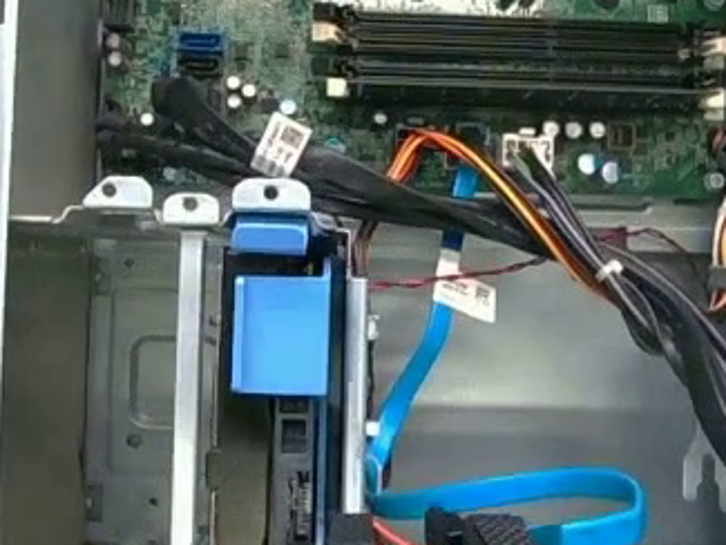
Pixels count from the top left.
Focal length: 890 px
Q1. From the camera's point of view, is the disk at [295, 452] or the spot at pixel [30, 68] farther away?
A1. the spot at pixel [30, 68]

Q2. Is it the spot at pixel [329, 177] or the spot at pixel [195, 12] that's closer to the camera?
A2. the spot at pixel [329, 177]

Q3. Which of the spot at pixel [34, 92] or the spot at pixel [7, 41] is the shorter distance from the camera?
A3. the spot at pixel [7, 41]

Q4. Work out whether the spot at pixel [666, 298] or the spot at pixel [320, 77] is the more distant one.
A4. the spot at pixel [320, 77]

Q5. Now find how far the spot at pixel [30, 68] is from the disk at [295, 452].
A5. approximately 13.2 centimeters

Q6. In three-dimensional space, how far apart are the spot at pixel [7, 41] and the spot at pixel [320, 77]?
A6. approximately 16.3 centimeters

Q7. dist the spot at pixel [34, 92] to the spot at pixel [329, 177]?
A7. approximately 9.0 centimeters

